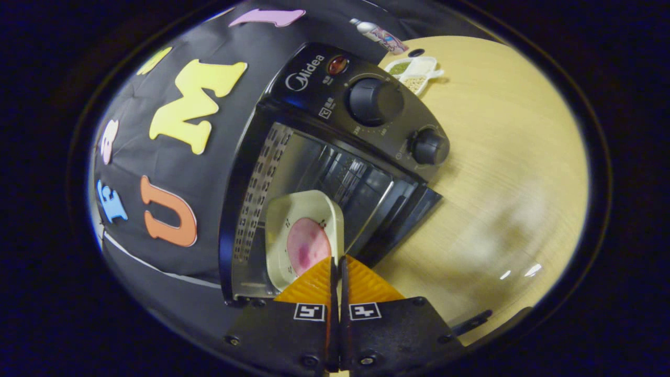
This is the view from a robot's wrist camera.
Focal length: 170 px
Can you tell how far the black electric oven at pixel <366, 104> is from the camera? ~8.0 cm.
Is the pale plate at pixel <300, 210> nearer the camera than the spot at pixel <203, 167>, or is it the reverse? The pale plate at pixel <300, 210>.
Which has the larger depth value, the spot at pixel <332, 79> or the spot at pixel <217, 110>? The spot at pixel <217, 110>.
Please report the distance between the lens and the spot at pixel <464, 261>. ~12.6 cm.
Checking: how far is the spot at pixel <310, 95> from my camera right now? ~7.6 cm.
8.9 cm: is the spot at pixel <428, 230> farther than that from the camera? Yes.
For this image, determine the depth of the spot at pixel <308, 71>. ~6.8 cm.
